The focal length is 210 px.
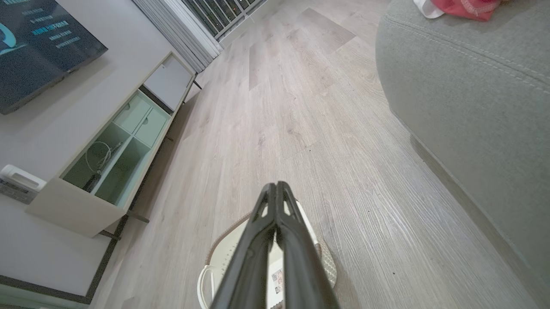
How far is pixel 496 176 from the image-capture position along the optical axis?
22.8cm

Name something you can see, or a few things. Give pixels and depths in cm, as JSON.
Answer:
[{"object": "seat", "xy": [473, 77], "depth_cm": 21.3}, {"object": "dark screen", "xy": [39, 47], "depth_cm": 141.1}]

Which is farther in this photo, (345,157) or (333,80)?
(333,80)

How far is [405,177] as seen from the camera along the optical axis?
0.537m

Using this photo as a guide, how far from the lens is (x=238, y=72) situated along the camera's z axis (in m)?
2.204

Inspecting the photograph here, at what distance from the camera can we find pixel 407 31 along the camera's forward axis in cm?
31.0

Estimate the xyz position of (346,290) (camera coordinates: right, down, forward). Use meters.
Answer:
(0.159, 0.297, 0.465)

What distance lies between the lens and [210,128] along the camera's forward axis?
1678 millimetres

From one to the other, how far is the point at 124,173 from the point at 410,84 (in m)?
1.897

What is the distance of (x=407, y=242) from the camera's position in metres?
0.452

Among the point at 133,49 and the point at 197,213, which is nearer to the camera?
the point at 197,213

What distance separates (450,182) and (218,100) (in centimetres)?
187.8

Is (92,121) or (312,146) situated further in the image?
(92,121)

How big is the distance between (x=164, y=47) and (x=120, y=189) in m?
2.548

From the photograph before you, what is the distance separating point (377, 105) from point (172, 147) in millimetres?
1770

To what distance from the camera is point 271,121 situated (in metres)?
1.146

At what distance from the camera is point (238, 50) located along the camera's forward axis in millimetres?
2947

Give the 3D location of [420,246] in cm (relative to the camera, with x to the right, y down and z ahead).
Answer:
(29.9, 18.9, 43.4)
